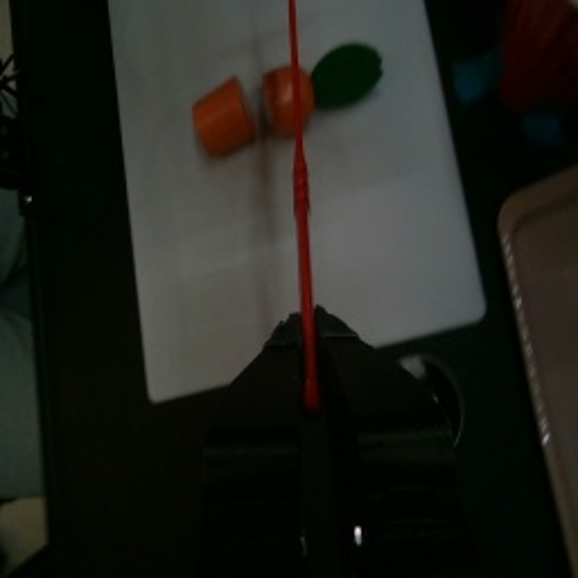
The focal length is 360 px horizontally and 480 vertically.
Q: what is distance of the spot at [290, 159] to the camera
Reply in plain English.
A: Judging by eye, the spot at [290, 159] is 30.3 cm from the camera.
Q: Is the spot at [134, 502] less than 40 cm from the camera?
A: Yes
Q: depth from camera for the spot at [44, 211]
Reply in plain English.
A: The depth at the spot at [44, 211] is 33.8 cm.
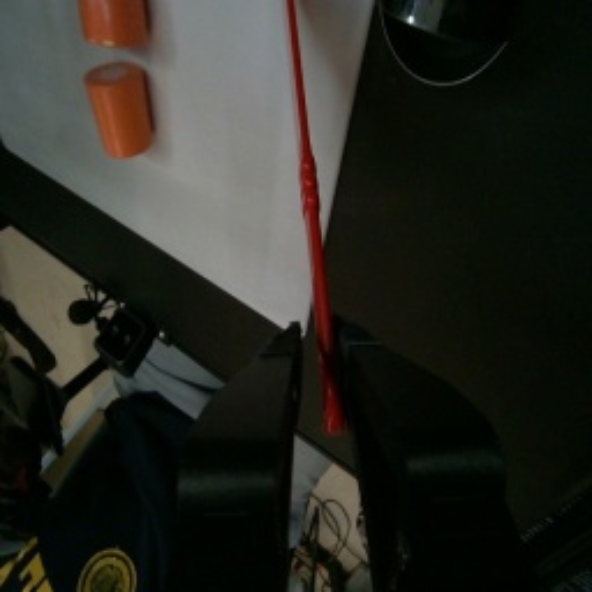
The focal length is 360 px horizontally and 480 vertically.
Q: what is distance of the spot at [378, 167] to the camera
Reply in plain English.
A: Judging by eye, the spot at [378, 167] is 21.4 cm from the camera.
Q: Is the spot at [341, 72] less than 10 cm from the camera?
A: No
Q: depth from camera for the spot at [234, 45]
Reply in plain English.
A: The depth at the spot at [234, 45] is 22.8 cm.
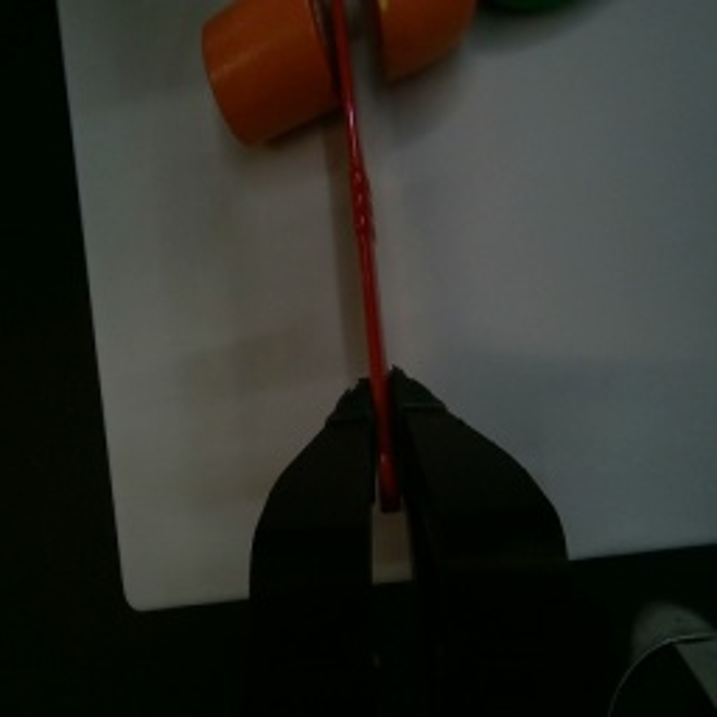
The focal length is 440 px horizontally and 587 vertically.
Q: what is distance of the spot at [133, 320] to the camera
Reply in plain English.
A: Judging by eye, the spot at [133, 320] is 17.3 cm from the camera.
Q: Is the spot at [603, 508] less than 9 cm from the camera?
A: No
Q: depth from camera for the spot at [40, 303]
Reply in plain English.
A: The depth at the spot at [40, 303] is 18.4 cm.
